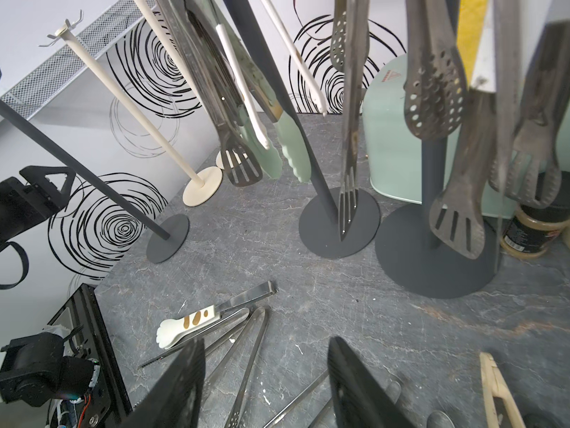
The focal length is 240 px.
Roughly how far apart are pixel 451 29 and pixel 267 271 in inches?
14.89

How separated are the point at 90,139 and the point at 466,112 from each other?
2.546ft

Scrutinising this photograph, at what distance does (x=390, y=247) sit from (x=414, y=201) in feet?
0.238

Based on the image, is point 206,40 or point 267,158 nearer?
point 206,40

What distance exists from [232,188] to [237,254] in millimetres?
198

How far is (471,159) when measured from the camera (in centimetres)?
15.4

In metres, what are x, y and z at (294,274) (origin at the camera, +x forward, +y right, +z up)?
(0.409, 0.015, -0.096)

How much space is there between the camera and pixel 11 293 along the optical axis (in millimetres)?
551

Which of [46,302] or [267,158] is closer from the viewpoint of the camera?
[267,158]

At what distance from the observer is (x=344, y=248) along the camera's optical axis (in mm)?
398

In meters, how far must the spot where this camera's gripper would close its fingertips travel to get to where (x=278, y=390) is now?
0.284

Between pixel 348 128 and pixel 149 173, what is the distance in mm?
742

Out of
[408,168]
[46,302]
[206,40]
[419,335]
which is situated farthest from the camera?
[46,302]

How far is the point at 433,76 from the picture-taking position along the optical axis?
0.135 meters

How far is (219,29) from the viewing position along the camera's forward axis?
173 mm

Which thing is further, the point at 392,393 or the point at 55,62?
the point at 55,62

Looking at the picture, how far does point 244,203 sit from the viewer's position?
56.3 centimetres

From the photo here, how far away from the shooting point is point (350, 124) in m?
0.148

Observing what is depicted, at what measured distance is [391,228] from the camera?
15.09 inches

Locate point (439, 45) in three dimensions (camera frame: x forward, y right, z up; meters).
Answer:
(0.127, 0.077, 0.079)

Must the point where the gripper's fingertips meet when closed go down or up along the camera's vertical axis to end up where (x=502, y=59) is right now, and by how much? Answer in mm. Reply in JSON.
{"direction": "up", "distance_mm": 106}

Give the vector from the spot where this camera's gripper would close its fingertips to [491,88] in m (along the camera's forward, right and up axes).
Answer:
(0.024, 0.103, 0.105)

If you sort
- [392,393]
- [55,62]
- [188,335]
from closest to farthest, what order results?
[392,393] < [188,335] < [55,62]

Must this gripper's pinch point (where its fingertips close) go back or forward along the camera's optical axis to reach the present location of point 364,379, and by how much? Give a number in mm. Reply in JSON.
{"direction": "back", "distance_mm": 23}

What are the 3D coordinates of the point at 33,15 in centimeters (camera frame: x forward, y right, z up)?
(46.6, -54.1, 39.8)

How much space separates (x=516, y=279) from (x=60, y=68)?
870 millimetres

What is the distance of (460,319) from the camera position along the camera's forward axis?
0.295 metres
